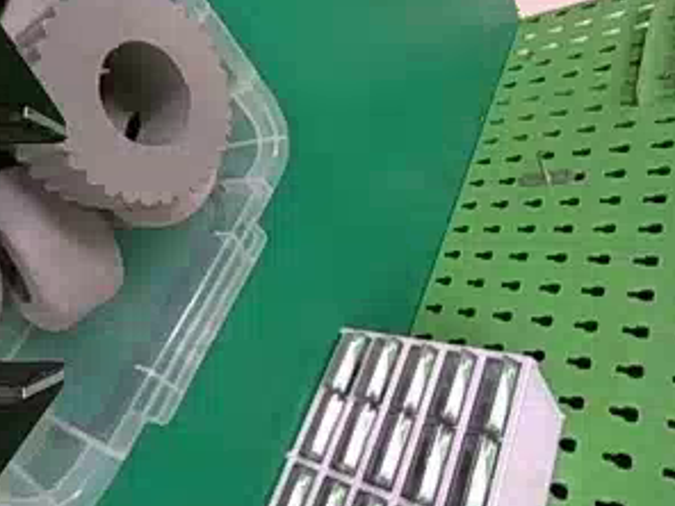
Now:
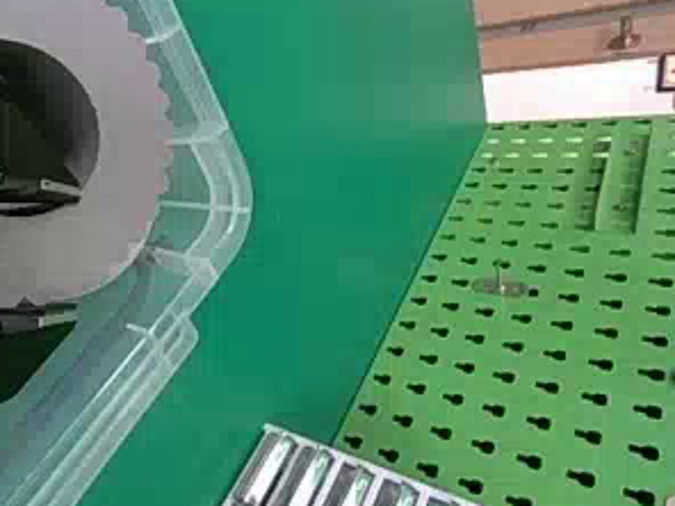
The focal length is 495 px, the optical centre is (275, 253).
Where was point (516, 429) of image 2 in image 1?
[572, 301]
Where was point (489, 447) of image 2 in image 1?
[547, 321]
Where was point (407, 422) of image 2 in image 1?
[470, 313]
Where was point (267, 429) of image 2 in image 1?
[344, 331]
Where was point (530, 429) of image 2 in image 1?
[585, 299]
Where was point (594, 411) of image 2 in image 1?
[645, 272]
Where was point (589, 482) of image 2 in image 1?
[643, 333]
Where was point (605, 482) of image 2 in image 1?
[659, 331]
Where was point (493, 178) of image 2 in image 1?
[531, 74]
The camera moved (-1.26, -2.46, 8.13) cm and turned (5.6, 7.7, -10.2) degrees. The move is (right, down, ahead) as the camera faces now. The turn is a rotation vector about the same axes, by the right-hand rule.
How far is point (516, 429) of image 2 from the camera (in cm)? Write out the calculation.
Match in image 1: (572, 301)
Lens distortion: small
Corrected for the turn = (572, 301) rotated by (-5.6, -7.7, 10.2) degrees = (476, 389)
Parallax in x = 476 - 516 = -40 px
Pixels from centre = 476 - 275 = 201 px
Depth = (focal length × move right - pixels from centre × move ahead) / parallax = (495 × (-1.26) - 201 × 8.13) / (-40) = (-623.7 - 1634.13) / (-40) = -2257.83 / (-40) = 56.4 cm
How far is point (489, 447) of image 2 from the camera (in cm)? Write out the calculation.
Match in image 1: (547, 321)
Lens distortion: small
Corrected for the turn = (547, 321) rotated by (-5.6, -7.7, 10.2) degrees = (452, 405)
Parallax in y = 405 - 447 = -42 px
Pixels from centre = 405 - 253 = 152 px
Depth = (focal length × move down - pixels from centre × move ahead) / parallax = (495 × (-2.46) - 152 × 8.13) / (-42) = (-1217.7 - 1235.76) / (-42) = -2453.46 / (-42) = 58.4 cm
